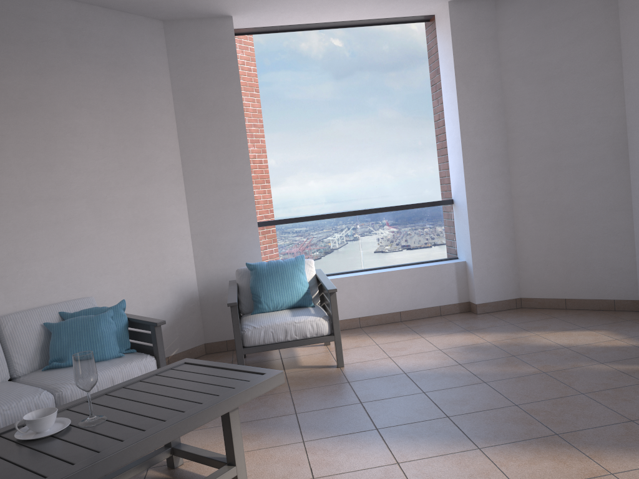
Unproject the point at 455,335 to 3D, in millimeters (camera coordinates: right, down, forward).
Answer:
(1129, 802, 4605)

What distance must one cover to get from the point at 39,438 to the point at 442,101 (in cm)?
456

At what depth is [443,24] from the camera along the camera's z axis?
17.0ft

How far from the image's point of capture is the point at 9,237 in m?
3.63

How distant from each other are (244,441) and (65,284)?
1.84m

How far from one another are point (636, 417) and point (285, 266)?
102 inches

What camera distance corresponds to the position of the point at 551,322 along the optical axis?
4.69 metres

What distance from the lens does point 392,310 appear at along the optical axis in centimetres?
528

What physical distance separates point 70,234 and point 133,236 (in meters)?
0.52

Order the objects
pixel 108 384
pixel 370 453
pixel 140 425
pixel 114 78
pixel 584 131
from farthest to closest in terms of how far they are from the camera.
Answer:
pixel 584 131, pixel 114 78, pixel 108 384, pixel 370 453, pixel 140 425

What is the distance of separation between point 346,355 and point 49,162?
261 centimetres

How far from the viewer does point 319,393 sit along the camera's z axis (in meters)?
3.60

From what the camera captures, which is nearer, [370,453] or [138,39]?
[370,453]

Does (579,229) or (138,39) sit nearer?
(138,39)

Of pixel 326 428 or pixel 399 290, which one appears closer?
pixel 326 428

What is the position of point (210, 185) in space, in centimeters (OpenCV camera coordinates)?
(-95, -47, 483)

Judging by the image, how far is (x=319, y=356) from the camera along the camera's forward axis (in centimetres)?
445

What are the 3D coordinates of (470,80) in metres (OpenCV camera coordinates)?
(1.39, -1.46, 5.10)

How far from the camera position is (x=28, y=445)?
2.08 m

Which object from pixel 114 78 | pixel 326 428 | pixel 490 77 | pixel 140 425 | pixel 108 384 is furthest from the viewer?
pixel 490 77

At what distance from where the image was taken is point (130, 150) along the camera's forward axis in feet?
14.4

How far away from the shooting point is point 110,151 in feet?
13.9

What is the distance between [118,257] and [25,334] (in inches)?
38.4
